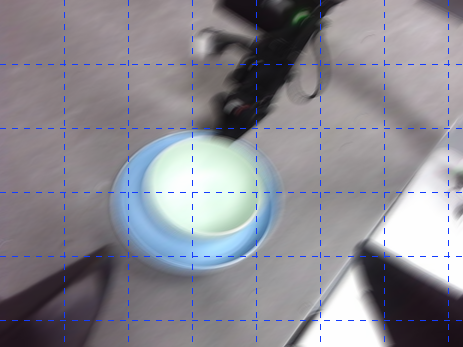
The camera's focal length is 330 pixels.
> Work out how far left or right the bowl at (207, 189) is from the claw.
Left 4.1 cm.
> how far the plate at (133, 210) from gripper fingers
Roughly 31.0 cm.
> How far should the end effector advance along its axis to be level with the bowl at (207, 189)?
Roughly 30.0 cm.
